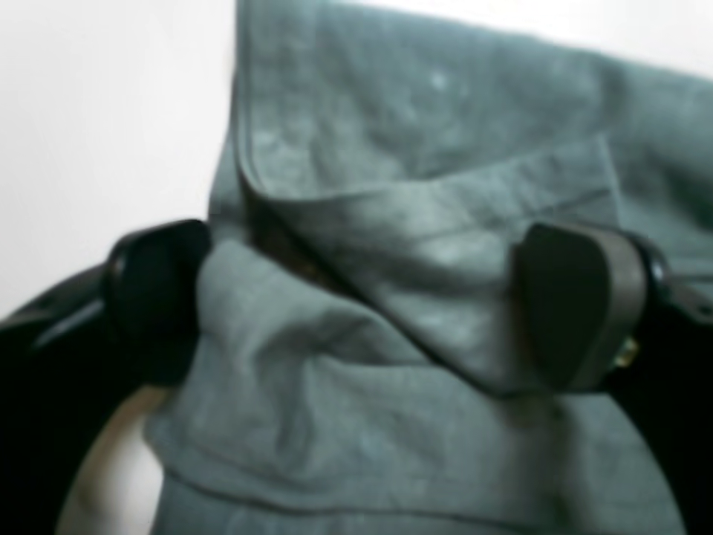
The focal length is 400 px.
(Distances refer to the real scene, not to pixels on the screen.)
**Question:** What is the Euclidean distance between point (485,264) and point (227,133)? Round it. Write numbers in words.
**Answer:** seven centimetres

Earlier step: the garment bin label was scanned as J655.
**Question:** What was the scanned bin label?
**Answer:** The scanned bin label was J655.

**Question:** What's the distance from my viewpoint to point (227,133)? Round it. Write numbers in words.
**Answer:** ten centimetres

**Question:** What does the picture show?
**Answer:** A crumpled grey-green piece of fabric lies on a pale surface between two dark gripper fingers.

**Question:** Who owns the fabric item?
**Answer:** Can't tell from the photo.

**Question:** How far off is the point located at (408,111) from whoever took this picture? Round it. Write numbers in words.
**Answer:** ten centimetres

**Question:** What's the length of the vector from the point located at (408,111) to point (471,447)? Round it. Write numbers in words.
**Answer:** eight centimetres

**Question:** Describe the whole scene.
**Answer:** A wrinkled grey-green fabric item with visible seams fills most of the view, resting on a pale, whitish surface. Dark gripper fingers reach in from the left and right sides. The image is rather blurry.

